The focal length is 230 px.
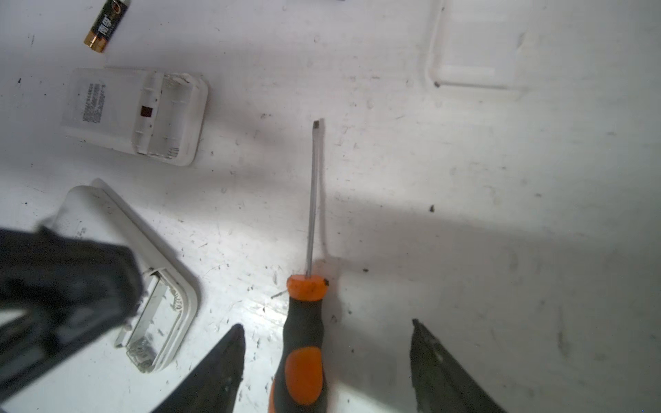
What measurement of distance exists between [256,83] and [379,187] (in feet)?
0.31

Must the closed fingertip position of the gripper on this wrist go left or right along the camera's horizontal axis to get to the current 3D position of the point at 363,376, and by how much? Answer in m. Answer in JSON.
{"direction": "right", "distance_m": 0.017}

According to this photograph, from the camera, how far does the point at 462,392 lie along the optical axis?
0.201 feet

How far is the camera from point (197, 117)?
0.476 feet

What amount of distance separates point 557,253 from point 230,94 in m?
0.18

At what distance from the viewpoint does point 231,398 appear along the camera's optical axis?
8.1cm

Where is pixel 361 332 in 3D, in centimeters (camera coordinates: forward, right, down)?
(11.0, 1.5, 5.8)

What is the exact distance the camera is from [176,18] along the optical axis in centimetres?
16.6

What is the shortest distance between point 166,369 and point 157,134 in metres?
0.14

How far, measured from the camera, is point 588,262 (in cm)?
8.7

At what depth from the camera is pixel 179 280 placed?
13.9 cm

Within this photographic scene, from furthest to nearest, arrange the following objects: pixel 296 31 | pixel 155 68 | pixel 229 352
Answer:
1. pixel 155 68
2. pixel 296 31
3. pixel 229 352

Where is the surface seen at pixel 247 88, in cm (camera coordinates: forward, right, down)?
(14.1, -5.0, -6.5)

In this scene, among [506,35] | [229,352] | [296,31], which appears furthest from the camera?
[296,31]

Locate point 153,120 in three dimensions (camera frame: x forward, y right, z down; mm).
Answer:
(146, -111, -49)

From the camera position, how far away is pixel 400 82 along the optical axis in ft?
0.37

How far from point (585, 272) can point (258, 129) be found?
0.16 m

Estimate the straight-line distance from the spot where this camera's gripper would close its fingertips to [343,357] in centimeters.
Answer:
2.7

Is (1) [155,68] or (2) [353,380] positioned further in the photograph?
(1) [155,68]

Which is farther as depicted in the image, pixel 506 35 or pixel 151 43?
pixel 151 43

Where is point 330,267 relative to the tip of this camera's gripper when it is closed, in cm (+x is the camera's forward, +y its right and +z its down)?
(2.2, 0.2, -2.0)

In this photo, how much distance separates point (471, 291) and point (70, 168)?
0.965ft

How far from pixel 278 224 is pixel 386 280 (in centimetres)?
6.2

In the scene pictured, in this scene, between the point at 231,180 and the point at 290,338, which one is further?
the point at 231,180

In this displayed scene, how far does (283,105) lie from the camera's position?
0.13 m

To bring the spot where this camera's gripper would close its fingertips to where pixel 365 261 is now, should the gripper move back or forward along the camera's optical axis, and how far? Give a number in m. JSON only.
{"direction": "forward", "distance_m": 0.017}

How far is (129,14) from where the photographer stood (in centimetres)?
18.3
